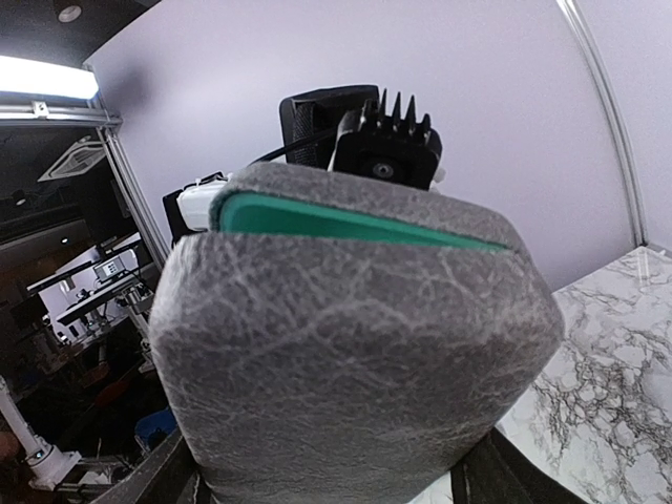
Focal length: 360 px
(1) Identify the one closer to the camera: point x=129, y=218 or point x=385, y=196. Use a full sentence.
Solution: Between point x=129, y=218 and point x=385, y=196, the one closer to the camera is point x=385, y=196.
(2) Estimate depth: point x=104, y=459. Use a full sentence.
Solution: In camera coordinates, point x=104, y=459 has a depth of 65.7 cm.
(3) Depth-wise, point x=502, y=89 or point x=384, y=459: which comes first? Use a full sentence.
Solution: Looking at point x=502, y=89 and point x=384, y=459, what sits nearer the lens is point x=384, y=459.
